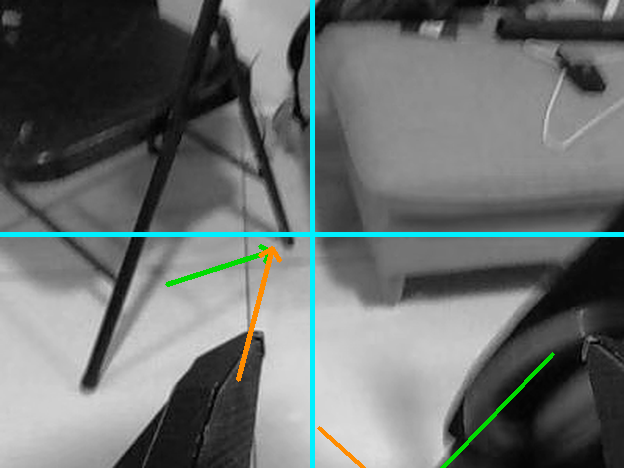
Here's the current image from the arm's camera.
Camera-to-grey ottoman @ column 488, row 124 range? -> 81.1 centimetres.
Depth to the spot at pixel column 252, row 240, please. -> 108.9 centimetres.
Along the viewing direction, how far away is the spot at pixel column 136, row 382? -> 90.3 centimetres.
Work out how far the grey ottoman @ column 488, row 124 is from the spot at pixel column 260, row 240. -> 44.7 centimetres.
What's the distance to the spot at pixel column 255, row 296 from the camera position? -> 100.8 centimetres.
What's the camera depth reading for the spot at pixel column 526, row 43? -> 94.0 centimetres.
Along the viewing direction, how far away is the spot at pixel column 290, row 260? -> 105.9 centimetres.
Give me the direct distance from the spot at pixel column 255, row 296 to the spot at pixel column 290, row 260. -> 9.1 centimetres.
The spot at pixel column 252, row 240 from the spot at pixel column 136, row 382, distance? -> 30.9 centimetres.
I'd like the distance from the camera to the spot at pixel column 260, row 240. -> 108.9 centimetres.
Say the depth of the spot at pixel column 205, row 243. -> 108.4 centimetres.
